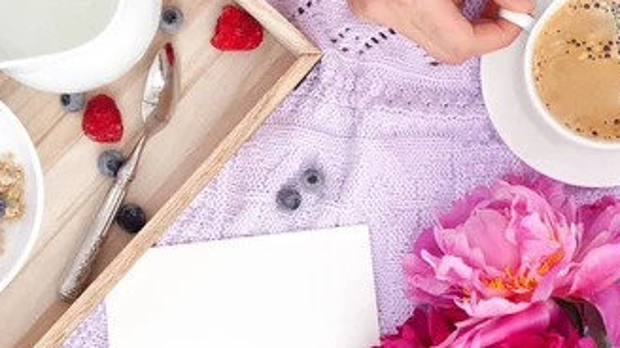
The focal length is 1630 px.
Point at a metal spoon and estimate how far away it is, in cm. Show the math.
Pixel: (114, 197)
Endpoints: (67, 299), (172, 46)
Span in the image = sqrt((172 - 67)^2 + (299 - 46)^2) = 274 px
True span ≈ 16.1 cm
Depth = focal length * true span / span in the image = 1630 * 16.1 / 274 = 95.8 cm
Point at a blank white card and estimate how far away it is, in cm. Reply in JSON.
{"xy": [239, 335], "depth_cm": 100.4}
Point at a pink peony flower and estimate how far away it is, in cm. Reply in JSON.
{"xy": [524, 261], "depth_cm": 86.1}
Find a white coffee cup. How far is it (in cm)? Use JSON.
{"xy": [554, 8], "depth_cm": 93.1}
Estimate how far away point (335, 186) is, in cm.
100.9
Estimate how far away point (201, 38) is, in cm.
96.9
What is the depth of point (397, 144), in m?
1.01
